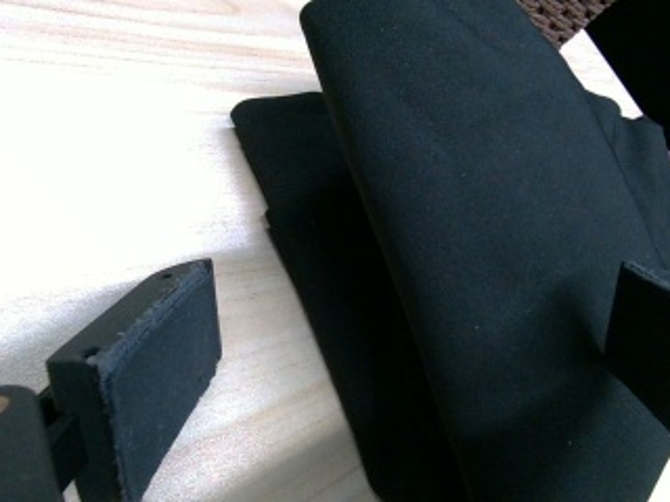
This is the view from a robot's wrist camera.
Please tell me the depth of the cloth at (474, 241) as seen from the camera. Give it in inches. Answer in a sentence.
The cloth at (474, 241) lies at roughly 3.7 in from the camera.

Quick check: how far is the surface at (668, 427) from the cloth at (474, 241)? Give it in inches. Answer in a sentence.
The distance separating the surface at (668, 427) and the cloth at (474, 241) is roughly 1.9 in.

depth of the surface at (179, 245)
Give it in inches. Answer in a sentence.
The distance between the camera and the surface at (179, 245) comes out to 4.3 in.

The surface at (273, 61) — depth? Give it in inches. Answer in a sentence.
The z-distance from the camera to the surface at (273, 61) is 6.4 in.

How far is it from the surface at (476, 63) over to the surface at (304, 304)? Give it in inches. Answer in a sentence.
The distance of the surface at (476, 63) from the surface at (304, 304) is about 2.9 in.

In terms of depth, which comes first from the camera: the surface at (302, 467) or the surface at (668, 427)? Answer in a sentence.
Of the surface at (302, 467) and the surface at (668, 427), the shallower in depth is the surface at (668, 427).

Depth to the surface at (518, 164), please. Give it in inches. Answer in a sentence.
From the viewpoint of this photo, the surface at (518, 164) is 4.0 in away.

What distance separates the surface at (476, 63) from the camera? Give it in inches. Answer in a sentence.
The depth of the surface at (476, 63) is 4.1 in.

